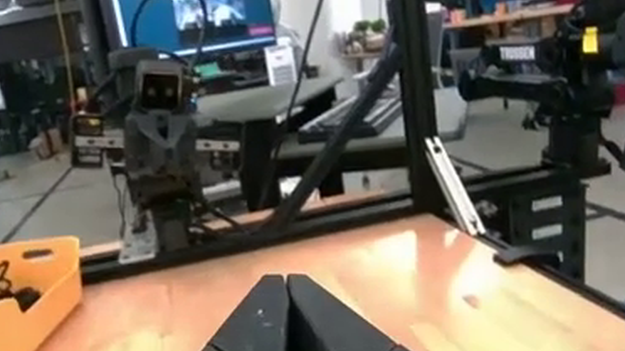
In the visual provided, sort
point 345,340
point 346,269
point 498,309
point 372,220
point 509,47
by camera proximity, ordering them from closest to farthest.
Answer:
point 345,340
point 498,309
point 346,269
point 372,220
point 509,47

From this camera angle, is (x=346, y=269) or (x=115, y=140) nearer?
(x=115, y=140)

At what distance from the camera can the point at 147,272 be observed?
70.0cm

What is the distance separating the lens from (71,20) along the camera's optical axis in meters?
5.49

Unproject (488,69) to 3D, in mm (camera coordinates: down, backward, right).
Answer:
(-170, -949, 280)

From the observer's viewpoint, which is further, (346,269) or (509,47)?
(509,47)

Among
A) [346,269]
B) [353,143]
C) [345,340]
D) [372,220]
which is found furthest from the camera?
[353,143]

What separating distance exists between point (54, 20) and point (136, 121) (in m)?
5.65

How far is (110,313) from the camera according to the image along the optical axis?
59.1 cm

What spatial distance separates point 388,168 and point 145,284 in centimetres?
51.0

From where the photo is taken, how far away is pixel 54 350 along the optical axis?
0.52 metres

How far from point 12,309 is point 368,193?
54.9cm

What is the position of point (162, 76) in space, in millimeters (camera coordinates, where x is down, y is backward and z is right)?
(-106, -572, -161)

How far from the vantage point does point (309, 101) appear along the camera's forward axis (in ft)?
4.12

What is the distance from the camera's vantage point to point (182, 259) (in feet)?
2.35

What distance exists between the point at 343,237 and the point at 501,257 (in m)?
0.21

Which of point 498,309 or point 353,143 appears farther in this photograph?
point 353,143

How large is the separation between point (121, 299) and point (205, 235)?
0.508ft

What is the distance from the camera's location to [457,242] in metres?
0.67

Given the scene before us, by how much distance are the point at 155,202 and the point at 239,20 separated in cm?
85.1

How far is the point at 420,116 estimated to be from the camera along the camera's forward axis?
30.13 inches

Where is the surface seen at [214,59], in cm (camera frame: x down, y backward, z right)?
(-28.9, -136.2, -24.8)

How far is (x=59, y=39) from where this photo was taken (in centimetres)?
541.8
